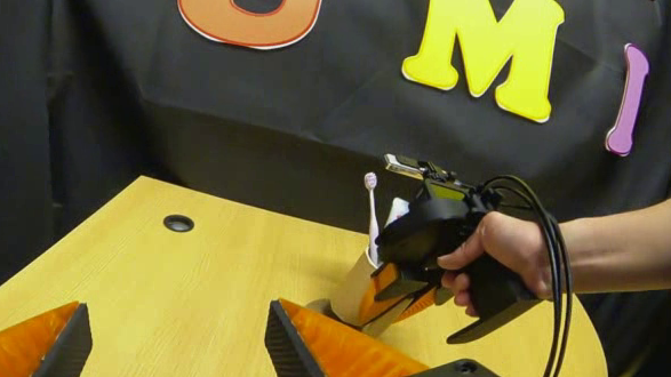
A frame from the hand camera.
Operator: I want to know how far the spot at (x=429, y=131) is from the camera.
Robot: ~69.0cm
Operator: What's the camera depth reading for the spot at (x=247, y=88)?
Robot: ~63.1cm
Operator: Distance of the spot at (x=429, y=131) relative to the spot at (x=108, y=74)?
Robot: ~64.4cm
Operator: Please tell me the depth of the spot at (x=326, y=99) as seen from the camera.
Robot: ~65.6cm
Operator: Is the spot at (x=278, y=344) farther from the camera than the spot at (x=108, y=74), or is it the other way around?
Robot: the spot at (x=108, y=74)
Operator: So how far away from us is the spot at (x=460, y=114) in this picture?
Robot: ~68.3cm
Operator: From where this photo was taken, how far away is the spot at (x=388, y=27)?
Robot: ~62.0cm
